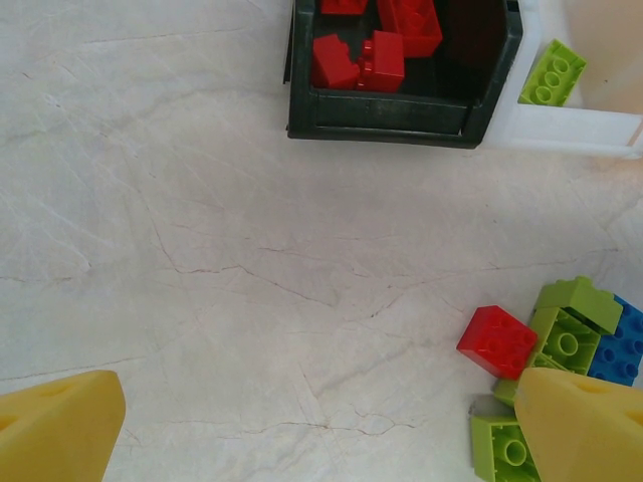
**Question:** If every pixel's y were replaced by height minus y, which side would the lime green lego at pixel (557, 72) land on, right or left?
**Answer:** Right

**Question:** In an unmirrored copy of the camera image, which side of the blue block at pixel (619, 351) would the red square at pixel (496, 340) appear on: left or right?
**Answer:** Left

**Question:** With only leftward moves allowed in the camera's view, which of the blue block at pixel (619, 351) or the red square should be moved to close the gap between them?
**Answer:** The blue block

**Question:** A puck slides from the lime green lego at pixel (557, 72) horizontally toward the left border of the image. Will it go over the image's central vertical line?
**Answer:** Yes

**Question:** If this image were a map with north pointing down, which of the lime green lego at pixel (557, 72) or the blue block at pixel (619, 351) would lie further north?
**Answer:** The blue block

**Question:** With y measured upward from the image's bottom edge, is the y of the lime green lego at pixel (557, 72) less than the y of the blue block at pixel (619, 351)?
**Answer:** No

